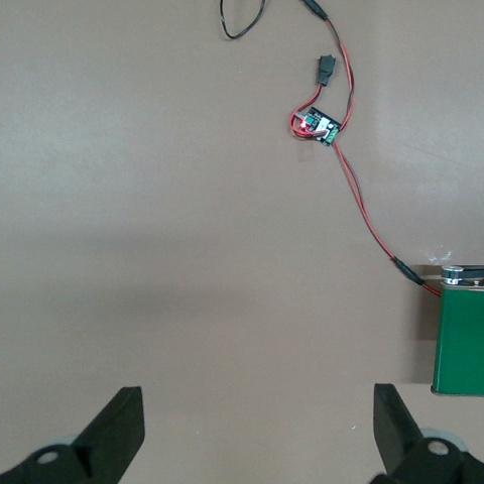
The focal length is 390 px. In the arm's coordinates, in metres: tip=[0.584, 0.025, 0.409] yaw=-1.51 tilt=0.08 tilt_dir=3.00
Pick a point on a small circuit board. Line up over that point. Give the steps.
Small circuit board: at (317, 121)
Where the gripper would land: (283, 241)
Gap right in the picture ~ 0.051 m
Gap up in the picture ~ 0.168 m
Picture right, in the arm's axes = (cos(yaw), sin(yaw)) = (cos(-1.51), sin(-1.51)) = (0.061, -0.998)
Picture up, in the arm's axes = (-sin(yaw), cos(yaw)) = (0.998, 0.061)
Move = gap right * picture right + gap up * picture up = 0.051 * (0.061, -0.998) + 0.168 * (0.998, 0.061) = (0.171, -0.041) m
Goal = tip + move = (0.584, 0.025) + (0.171, -0.041) = (0.755, -0.016) m
Length of the move = sqrt(0.171**2 + (-0.041)**2) = 0.176 m
Already lined up (within 0.02 m)? 0.176 >= 0.02, so no
